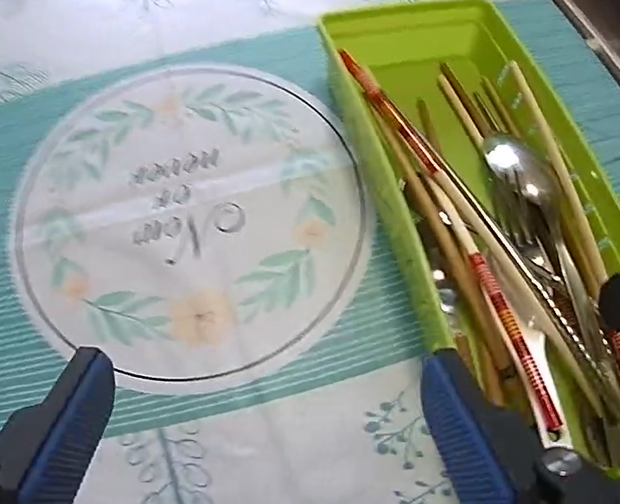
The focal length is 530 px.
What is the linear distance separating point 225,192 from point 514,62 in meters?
0.19

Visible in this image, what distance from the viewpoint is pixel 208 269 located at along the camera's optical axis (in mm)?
265

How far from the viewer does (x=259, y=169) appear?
0.959 feet

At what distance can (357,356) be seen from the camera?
24.9cm

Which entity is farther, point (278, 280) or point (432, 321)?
point (278, 280)

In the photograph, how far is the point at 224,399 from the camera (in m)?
0.24

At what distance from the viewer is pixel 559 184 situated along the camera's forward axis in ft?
0.88

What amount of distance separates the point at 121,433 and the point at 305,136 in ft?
0.62

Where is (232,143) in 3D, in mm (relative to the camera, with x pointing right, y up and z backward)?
(-45, 63, -300)

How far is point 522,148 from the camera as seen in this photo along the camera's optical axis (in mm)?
281

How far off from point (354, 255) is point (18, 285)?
7.10 inches

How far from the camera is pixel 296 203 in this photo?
0.931ft

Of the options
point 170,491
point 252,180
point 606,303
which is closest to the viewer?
point 606,303

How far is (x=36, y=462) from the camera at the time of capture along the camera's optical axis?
77mm

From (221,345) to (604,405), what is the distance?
19.0 cm

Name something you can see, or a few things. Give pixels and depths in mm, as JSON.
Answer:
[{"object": "round printed emblem", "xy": [189, 220], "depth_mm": 276}, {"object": "steel spoon", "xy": [518, 172], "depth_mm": 273}, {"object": "red-striped chopstick", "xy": [492, 289], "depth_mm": 229}]

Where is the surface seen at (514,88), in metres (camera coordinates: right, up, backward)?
(0.126, 0.097, -0.296)

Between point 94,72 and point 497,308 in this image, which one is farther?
point 94,72
